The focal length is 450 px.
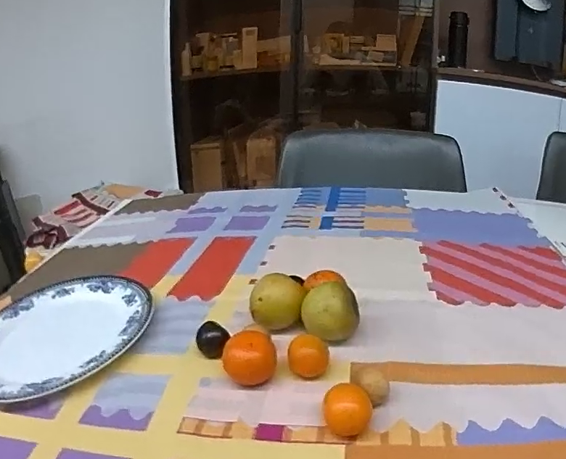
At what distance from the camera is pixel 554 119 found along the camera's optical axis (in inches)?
45.75

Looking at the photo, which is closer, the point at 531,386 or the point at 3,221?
the point at 531,386

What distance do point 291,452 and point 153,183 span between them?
1776 millimetres

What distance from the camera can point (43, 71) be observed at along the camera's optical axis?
1.779 m

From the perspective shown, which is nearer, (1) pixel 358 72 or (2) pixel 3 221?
(1) pixel 358 72

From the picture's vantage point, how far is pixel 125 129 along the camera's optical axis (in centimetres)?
183.2

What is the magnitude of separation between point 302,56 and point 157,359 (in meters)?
1.213

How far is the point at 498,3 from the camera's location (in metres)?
1.385

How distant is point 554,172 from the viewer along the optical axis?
0.905 metres

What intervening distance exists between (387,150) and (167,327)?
61.7 cm

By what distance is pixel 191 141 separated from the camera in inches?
61.55

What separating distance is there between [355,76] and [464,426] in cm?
135.5

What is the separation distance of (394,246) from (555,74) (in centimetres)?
139.1

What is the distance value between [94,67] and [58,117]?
28.7 centimetres

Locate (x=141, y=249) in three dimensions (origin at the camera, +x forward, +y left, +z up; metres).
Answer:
(0.616, 0.200, -0.020)

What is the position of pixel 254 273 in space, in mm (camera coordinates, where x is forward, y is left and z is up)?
(502, 32, -49)

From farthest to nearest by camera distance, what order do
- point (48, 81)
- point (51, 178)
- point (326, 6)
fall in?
point (51, 178)
point (48, 81)
point (326, 6)

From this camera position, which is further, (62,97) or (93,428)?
(62,97)

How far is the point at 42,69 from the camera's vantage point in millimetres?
1779

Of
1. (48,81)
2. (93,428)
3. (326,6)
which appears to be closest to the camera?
(93,428)

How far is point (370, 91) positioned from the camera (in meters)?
1.475

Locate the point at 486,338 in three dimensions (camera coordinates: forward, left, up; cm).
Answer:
(35.0, -17.5, -9.0)

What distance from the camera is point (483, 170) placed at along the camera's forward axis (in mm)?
1261
